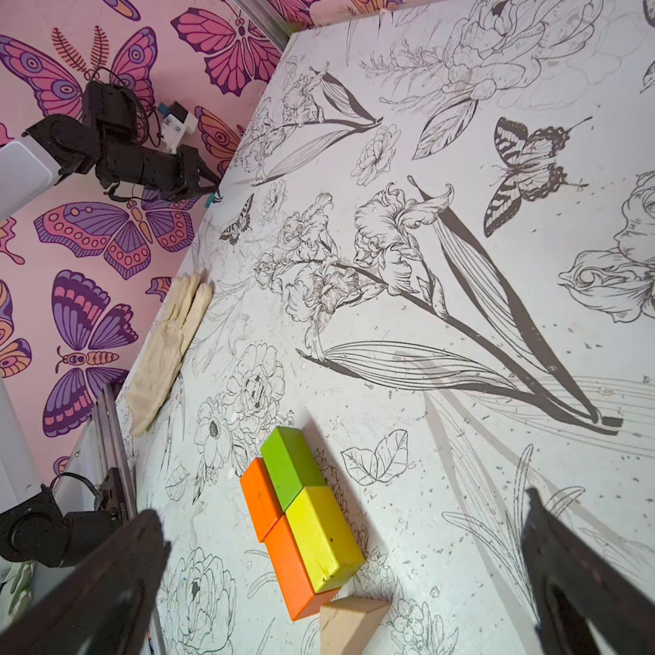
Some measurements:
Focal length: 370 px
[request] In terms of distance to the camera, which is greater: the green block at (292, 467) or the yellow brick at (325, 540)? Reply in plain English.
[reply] The green block, it's more distant.
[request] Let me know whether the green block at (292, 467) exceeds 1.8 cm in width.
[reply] Yep
